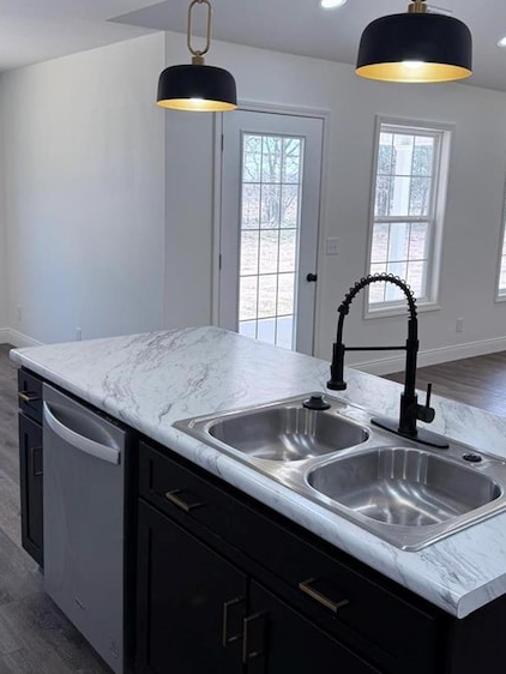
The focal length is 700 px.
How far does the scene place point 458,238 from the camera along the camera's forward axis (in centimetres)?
628

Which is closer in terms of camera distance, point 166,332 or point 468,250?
point 166,332

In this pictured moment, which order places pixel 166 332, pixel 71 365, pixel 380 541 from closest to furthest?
1. pixel 380 541
2. pixel 71 365
3. pixel 166 332

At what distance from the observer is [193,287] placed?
458 cm

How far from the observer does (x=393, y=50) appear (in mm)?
1511

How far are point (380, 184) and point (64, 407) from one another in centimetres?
410

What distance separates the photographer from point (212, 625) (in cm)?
175

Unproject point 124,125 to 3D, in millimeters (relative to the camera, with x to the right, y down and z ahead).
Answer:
(-856, -1407, 4609)

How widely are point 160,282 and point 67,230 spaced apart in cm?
136

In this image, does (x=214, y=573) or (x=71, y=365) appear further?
(x=71, y=365)

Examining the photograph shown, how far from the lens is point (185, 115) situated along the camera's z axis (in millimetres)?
4329

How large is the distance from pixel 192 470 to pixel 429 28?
3.82 ft

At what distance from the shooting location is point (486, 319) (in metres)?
6.77

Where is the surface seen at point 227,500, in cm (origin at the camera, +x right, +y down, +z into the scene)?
(-6, 38, 164)

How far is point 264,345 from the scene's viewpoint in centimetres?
281

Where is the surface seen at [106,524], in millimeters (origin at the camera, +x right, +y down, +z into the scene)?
(-435, 555, 2112)

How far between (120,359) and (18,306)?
167 inches

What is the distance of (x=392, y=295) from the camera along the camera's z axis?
6.05 meters

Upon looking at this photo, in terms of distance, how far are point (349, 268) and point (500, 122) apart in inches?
88.3

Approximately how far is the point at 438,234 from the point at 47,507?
181 inches

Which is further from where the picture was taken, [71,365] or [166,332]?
[166,332]

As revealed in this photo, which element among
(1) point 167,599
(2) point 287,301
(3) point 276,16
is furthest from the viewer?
(2) point 287,301

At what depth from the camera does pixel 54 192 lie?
5.54 meters
